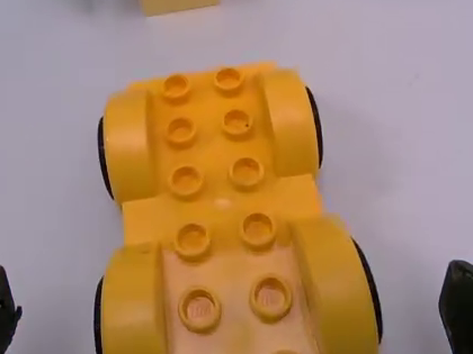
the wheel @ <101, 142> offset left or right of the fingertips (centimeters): 3.7 to the left
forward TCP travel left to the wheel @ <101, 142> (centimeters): 4.4
